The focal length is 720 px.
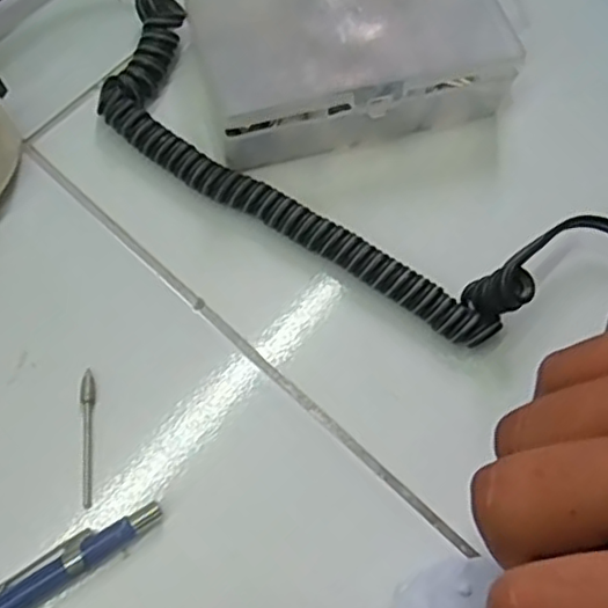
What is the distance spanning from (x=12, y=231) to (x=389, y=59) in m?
0.155

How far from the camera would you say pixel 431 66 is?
266 mm

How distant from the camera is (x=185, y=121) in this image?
0.946ft

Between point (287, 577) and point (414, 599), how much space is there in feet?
0.135

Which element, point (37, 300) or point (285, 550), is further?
point (37, 300)

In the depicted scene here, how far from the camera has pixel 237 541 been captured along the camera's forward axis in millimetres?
235

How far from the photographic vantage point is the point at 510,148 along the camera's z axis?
29.4cm

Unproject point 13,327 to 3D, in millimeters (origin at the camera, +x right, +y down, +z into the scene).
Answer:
(-104, 8, 256)

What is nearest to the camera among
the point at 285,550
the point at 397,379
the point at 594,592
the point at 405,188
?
the point at 594,592

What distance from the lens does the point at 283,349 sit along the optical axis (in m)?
0.261

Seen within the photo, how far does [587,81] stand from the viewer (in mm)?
305

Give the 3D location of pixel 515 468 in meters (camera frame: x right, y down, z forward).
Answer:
(0.049, 0.038, 0.169)

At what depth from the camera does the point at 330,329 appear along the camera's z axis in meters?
0.263

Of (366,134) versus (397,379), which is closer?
(397,379)

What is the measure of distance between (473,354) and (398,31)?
123mm

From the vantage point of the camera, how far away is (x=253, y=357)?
0.851 feet

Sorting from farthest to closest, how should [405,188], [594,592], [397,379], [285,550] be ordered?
1. [405,188]
2. [397,379]
3. [285,550]
4. [594,592]

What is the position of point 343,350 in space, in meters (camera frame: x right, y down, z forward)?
(0.014, 0.017, 0.261)

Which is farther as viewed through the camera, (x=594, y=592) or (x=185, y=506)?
(x=185, y=506)

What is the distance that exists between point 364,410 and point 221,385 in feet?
0.168

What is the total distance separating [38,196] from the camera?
27.4cm

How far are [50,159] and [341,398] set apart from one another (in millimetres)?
147

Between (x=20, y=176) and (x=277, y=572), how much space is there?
175 mm
